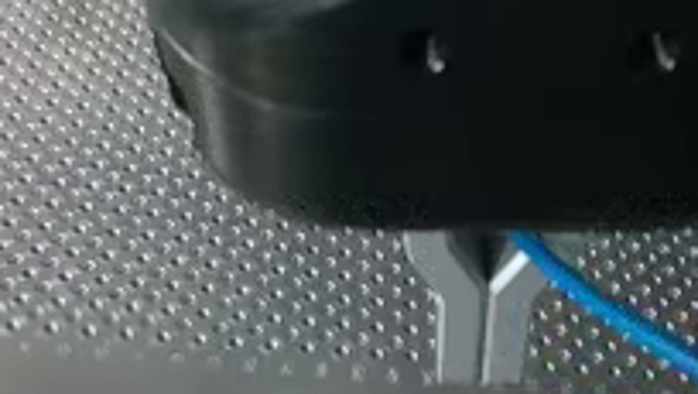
From the lens, point (1,186) is about 25.9 inches away.
In camera coordinates, point (94,330) has a depth of 22.7 inches.
Comparing point (261,337) and point (152,176), the smaller distance from the camera belongs to point (261,337).
